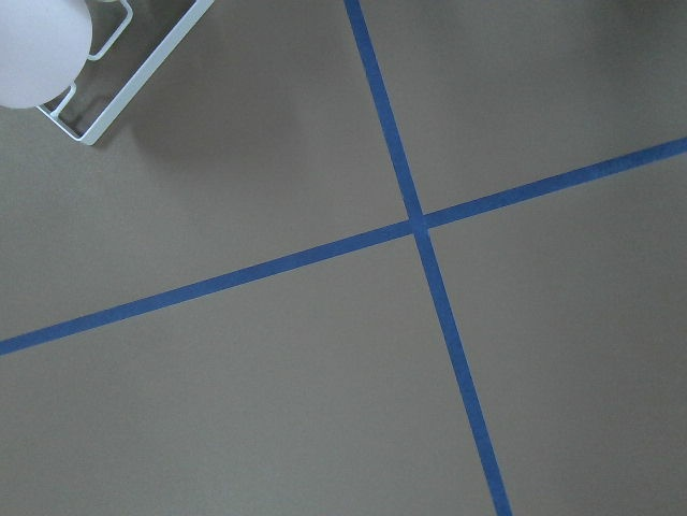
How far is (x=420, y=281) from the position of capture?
335 millimetres

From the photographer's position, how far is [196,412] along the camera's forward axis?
0.346 meters

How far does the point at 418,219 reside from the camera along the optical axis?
335 mm

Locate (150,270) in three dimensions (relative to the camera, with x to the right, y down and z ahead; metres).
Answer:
(-0.135, 0.007, 0.348)

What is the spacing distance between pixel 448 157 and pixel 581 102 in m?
0.093

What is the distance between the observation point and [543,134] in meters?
0.330

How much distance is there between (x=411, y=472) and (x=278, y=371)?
112 millimetres

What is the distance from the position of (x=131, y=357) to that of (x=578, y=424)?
1.002 feet

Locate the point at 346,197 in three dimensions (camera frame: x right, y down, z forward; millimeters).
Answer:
(2, -43, 339)

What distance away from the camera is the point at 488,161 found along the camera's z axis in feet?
1.090

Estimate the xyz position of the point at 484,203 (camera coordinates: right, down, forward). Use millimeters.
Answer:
(94, -38, 332)

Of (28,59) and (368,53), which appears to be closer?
(28,59)

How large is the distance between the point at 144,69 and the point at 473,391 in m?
0.313

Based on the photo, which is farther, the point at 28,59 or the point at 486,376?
the point at 486,376

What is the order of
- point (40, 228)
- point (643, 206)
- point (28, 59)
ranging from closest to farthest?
point (28, 59)
point (643, 206)
point (40, 228)

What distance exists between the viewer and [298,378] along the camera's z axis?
1.117ft

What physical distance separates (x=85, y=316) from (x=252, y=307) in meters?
0.120

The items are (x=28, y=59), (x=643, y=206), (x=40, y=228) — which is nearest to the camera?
(x=28, y=59)

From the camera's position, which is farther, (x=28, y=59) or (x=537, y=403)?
(x=537, y=403)

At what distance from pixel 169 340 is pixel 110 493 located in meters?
0.117

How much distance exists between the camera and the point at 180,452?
34.6 centimetres

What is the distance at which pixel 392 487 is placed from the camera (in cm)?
33.6

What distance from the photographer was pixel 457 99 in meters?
0.334
